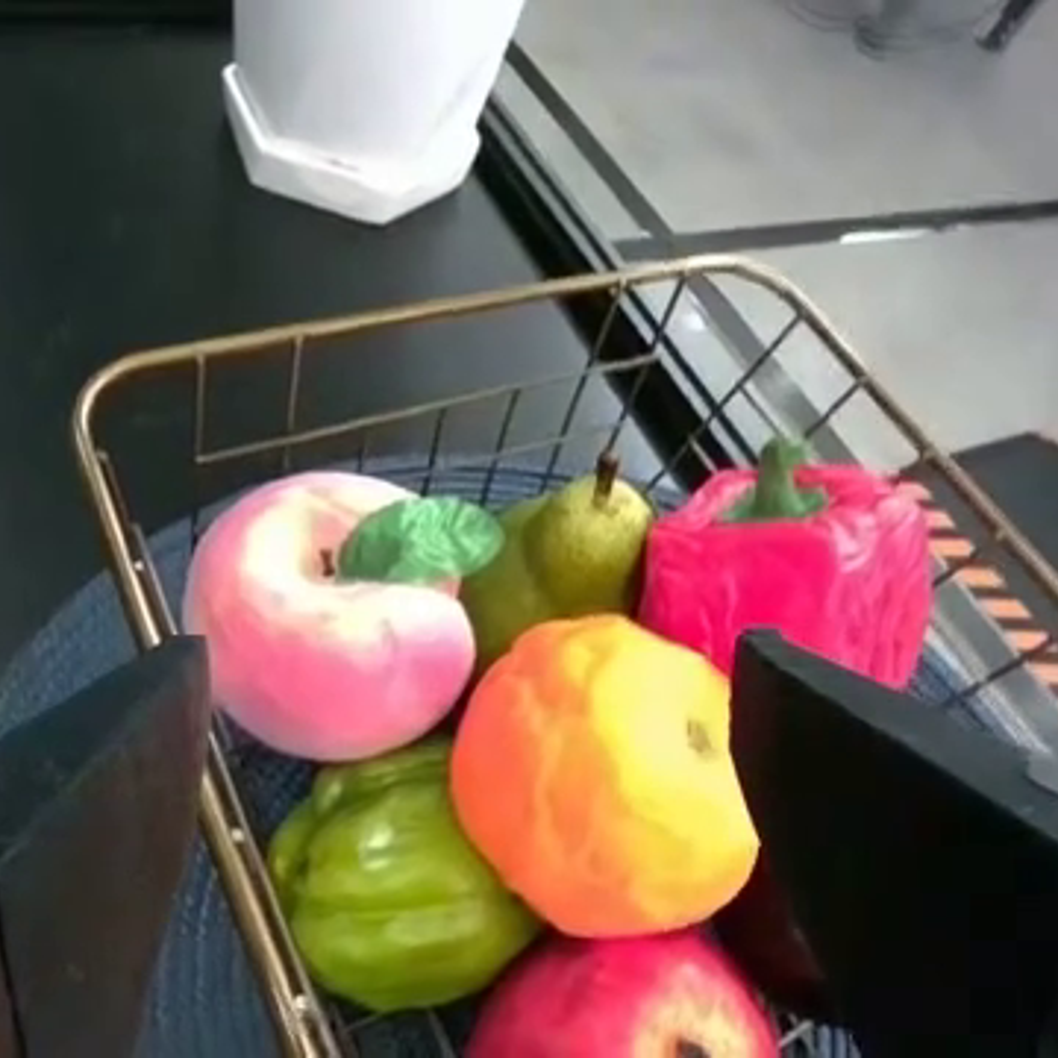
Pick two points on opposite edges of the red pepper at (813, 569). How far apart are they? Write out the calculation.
True size ≈ 7.2 cm
Opposite edges: (643, 554), (933, 580)
Size in the image = √((933 - 643)² + (580 - 554)²) = 291 px
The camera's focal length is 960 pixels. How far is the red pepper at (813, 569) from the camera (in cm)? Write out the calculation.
Distance = focal length × true size / size in the image = 960 × 7.2 / 291 = 23.8 cm
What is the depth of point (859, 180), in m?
2.477
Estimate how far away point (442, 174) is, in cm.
47.3
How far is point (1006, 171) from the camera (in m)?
2.706
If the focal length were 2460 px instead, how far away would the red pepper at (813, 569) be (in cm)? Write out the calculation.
Distance = focal length × true size / size in the image = 2460 × 7.2 / 291 = 60.9 cm
